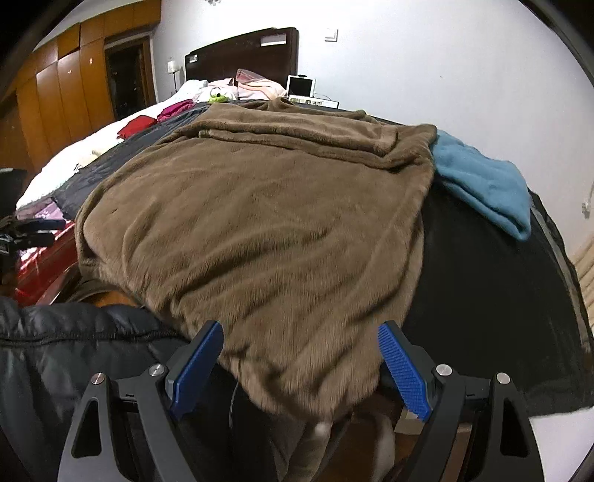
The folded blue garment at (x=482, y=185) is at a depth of 24.4 cm.
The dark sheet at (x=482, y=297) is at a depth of 16.3 cm.
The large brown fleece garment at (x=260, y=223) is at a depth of 19.5 cm.
